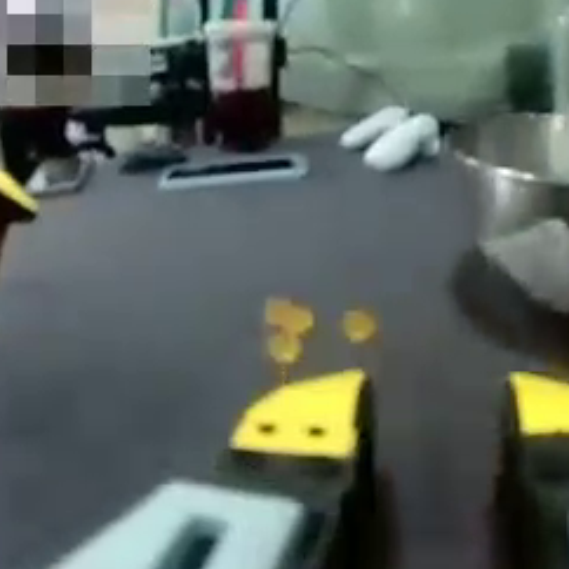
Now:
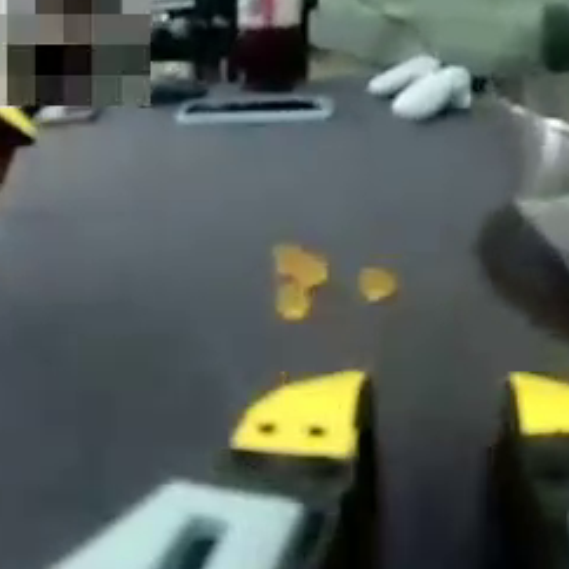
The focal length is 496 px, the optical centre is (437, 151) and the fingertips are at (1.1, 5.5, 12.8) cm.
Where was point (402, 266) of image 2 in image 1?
[381, 308]
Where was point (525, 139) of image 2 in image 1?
[479, 188]
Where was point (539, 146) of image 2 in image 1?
[492, 193]
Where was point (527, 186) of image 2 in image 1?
[486, 229]
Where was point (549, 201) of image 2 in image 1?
[506, 239]
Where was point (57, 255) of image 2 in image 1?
[58, 320]
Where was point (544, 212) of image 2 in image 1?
[503, 250]
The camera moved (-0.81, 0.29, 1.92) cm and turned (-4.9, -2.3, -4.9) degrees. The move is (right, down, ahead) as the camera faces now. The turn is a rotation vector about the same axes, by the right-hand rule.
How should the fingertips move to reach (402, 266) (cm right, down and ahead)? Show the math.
Match in image 1: (381, 308)
Lens distortion: too large to triangulate
Depth ≈ 23.8 cm
Right of the camera ≈ -1.7 cm
Down from the camera ≈ 5.7 cm
Offset = (right, down, depth) − fingertips = (-1.7, 5.7, 23.8) − (1.1, 5.5, 12.8) = (-2.8, 0.2, 11.0) cm
Would closing now pinch that exact spot? no
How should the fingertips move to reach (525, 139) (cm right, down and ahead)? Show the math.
Match in image 1: (479, 188)
Lens distortion: small
Corrected for the turn = (479, 188) rotated by (4.9, 2.3, 4.9) degrees = (497, 150)
Shift in x = 497 − 525 = -28 px
Pixels from centre = 497 − 437 = 60 px
Depth = (focal length × move right − pixels from centre × move ahead) / shift = (496 × (-0.81) − 60 × 1.92) / (-28) = (-401.76 − 115.2) / (-28) = -516.96 / (-28) = 18.5 cm
Right of the camera = (x − centre x) × depth / focal length = (525 − 437) × 18.5 / 496 = 3.3 cm
Down from the camera = (y − centre y) × depth / focal length = (139 − 151) × 18.5 / 496 = -0.4 cm
Offset = (right, down, depth) − fingertips = (3.3, -0.4, 18.5) − (1.1, 5.5, 12.8) = (2.2, -5.9, 5.7) cm
Would closing now pinch that exact spot? no
